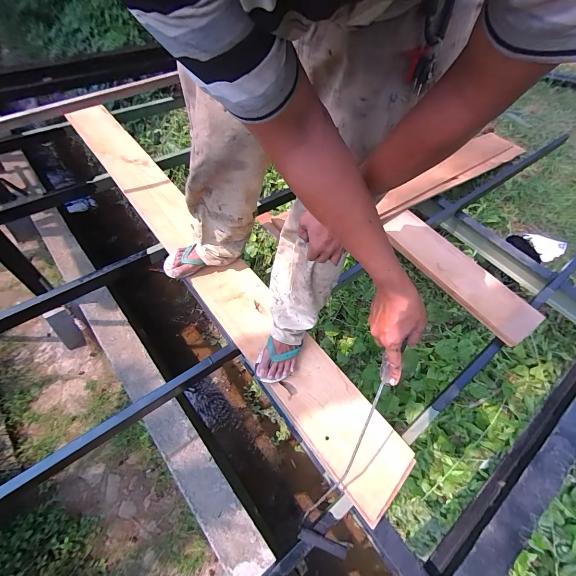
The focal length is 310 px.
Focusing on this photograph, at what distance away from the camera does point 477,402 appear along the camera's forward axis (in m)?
1.259

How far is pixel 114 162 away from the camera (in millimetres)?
1353

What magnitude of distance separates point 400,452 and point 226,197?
777 mm

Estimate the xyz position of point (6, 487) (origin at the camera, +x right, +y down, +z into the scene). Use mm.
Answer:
(-640, 453, 697)

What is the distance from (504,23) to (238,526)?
2.875 metres

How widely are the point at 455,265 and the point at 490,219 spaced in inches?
34.28

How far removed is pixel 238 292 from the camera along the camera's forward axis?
102.2 centimetres

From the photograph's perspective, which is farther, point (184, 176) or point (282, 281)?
point (184, 176)

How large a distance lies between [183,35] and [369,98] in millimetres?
306

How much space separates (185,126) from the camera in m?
2.239

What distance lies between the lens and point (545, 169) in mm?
1994

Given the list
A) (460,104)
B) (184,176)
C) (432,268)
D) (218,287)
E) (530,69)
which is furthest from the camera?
(184,176)

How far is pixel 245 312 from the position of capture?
985 millimetres

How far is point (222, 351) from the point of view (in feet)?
3.047

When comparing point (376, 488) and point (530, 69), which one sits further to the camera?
point (376, 488)

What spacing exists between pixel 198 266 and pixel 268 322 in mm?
297

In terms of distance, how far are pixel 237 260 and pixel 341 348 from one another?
802 mm

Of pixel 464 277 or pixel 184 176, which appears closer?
pixel 464 277

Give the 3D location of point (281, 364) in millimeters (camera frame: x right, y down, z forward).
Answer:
(-18, 213, 852)

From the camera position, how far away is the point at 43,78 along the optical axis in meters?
2.007

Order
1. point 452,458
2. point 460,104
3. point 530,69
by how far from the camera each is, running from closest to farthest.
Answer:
point 530,69
point 460,104
point 452,458

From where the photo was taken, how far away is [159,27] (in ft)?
0.729

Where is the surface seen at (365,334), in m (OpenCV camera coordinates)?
(0.374, 0.226, 1.478)
